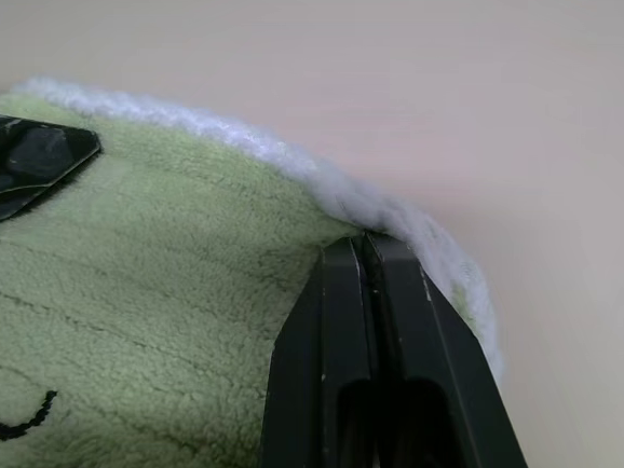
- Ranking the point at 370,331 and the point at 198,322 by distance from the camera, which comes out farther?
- The point at 198,322
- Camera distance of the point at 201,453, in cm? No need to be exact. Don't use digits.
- Seven centimetres
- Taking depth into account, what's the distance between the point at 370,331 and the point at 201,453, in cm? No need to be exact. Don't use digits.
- Four centimetres
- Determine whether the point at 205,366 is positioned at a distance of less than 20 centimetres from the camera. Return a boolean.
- True
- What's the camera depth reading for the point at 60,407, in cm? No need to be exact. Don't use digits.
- Eight centimetres
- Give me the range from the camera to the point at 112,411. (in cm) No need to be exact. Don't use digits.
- Eight centimetres
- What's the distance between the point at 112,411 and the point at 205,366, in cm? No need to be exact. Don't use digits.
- Two centimetres
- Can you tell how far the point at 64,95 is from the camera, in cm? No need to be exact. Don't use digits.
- Thirteen centimetres
